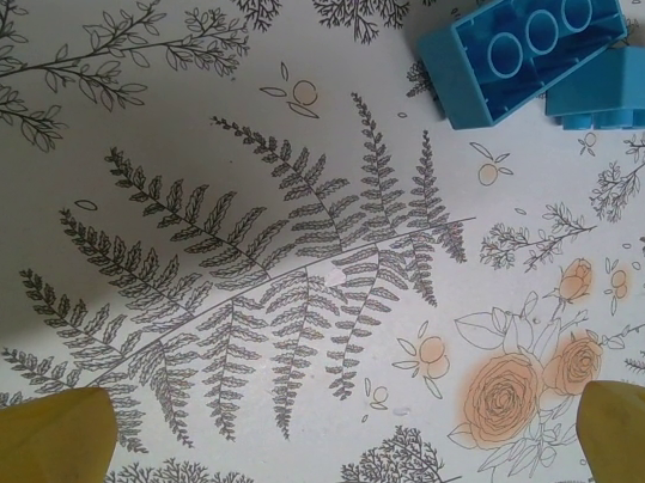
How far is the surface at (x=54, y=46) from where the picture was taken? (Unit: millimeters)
115 mm
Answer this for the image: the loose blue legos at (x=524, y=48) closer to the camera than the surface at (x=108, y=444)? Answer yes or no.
no
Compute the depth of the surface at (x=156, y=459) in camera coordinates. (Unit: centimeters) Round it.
14 cm
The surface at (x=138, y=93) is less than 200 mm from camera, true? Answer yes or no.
yes
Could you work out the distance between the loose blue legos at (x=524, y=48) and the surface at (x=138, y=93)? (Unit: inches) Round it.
4 in
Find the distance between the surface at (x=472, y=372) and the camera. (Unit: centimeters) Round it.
18 cm
